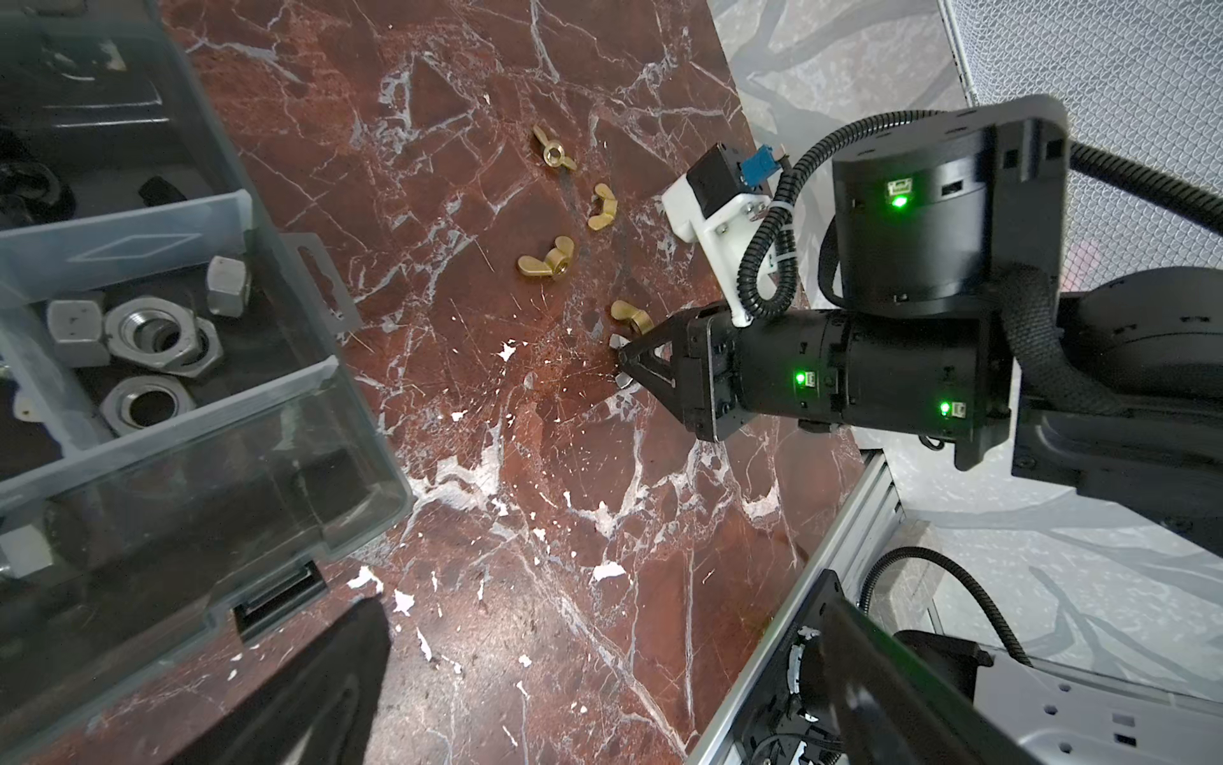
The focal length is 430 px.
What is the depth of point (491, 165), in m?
0.291
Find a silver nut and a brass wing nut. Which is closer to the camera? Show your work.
Silver nut: pixel (150, 325), depth ≈ 16.5 cm
Brass wing nut: pixel (600, 221), depth ≈ 33.6 cm
Depths: 16.5 < 33.6
Answer: silver nut
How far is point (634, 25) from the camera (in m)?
0.404
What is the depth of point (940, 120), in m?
0.164
